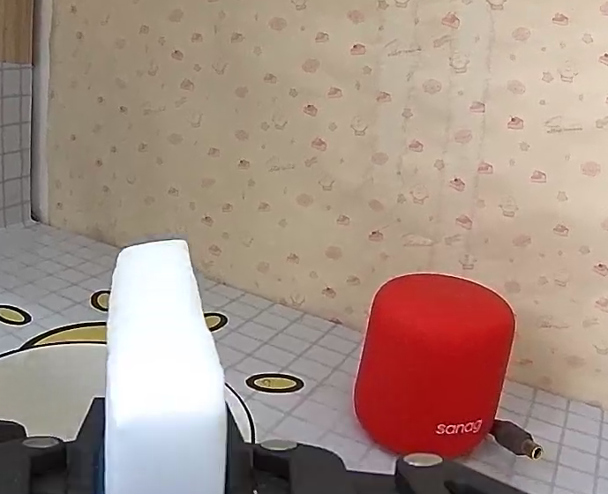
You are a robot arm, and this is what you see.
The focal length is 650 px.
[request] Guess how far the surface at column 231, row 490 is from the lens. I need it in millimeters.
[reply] I'd say 94 millimeters.
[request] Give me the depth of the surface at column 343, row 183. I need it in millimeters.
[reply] 446 millimeters or so.
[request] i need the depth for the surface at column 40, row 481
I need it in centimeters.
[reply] That's 8.8 centimeters.
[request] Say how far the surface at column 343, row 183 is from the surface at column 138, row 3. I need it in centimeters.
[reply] It's about 20.8 centimeters.
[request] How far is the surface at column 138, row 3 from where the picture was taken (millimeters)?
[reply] Depth: 469 millimeters.
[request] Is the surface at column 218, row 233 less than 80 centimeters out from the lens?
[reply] Yep.
